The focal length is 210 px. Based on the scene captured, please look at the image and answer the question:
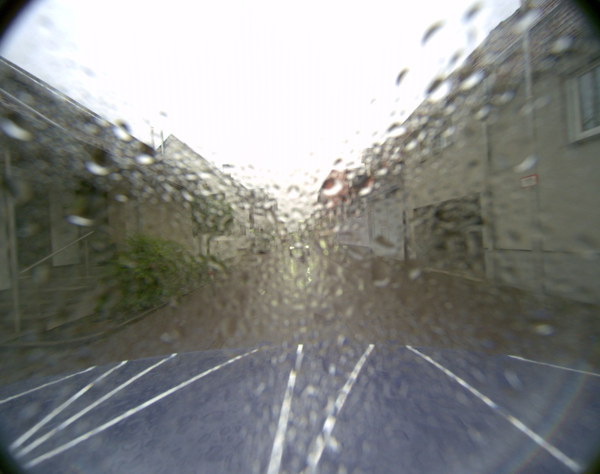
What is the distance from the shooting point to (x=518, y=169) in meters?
4.39

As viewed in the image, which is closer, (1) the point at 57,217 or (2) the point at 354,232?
(1) the point at 57,217

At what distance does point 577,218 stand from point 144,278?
8371 mm

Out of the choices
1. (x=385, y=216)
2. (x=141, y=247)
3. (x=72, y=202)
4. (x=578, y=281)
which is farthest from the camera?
(x=385, y=216)

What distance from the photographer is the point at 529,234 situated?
168 inches

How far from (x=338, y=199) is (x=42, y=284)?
22831mm

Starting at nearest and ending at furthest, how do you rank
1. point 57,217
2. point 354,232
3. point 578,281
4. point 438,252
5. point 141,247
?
point 578,281
point 141,247
point 57,217
point 438,252
point 354,232

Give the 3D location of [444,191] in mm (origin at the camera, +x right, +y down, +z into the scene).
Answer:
(4469, -1501, 6567)

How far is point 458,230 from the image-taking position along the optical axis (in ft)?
27.8

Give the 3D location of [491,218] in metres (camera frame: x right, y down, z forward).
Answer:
(4.49, -0.49, 4.97)

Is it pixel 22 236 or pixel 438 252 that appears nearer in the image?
pixel 22 236

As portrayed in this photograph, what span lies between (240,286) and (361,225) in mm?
10217

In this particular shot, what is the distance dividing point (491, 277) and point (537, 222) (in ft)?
6.32

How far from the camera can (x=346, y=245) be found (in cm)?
1925

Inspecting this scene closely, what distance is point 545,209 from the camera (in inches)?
157

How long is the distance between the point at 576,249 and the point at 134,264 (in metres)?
8.62

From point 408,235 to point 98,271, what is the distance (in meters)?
10.3

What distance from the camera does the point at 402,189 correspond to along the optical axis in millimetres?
9127

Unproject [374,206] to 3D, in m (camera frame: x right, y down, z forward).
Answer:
(4.65, -2.10, 13.39)

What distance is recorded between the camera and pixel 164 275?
16.5 feet

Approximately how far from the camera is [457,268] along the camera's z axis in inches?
334

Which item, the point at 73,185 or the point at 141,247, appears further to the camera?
the point at 73,185

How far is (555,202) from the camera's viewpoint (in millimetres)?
3838
